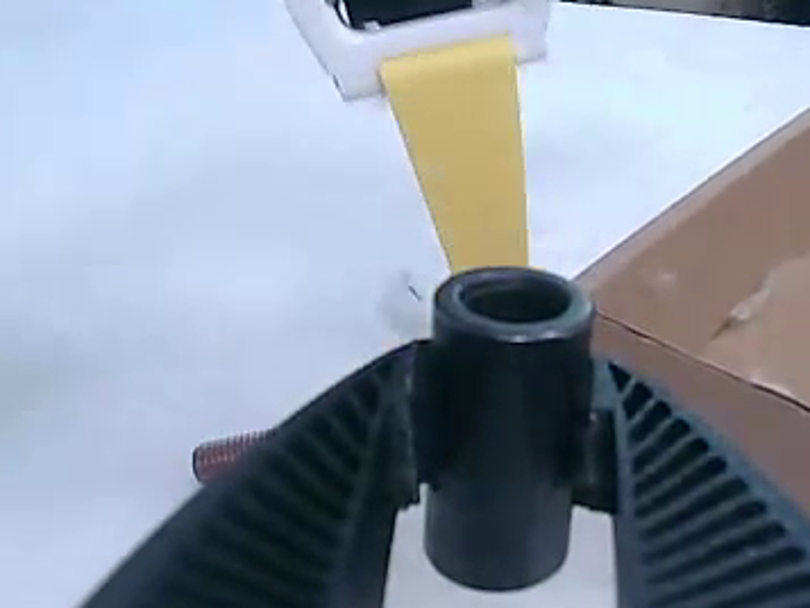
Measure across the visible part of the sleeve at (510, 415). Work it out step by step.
Actual size ≈ 4.0 cm
Endpoints: (496, 268), (527, 587)
Size in the image = √((527 − 496)² + (587 − 268)²) = 321 px
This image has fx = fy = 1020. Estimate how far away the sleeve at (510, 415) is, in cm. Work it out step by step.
Distance = focal length × actual size ÷ size in the image = 1020 × 4.0 ÷ 321 = 12.7 cm
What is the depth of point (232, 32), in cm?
53.9
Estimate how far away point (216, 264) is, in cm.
32.4
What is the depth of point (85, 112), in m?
0.452
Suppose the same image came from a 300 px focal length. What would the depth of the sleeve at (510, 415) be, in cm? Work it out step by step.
Distance = focal length × actual size ÷ size in the image = 300 × 4.0 ÷ 321 = 3.7 cm
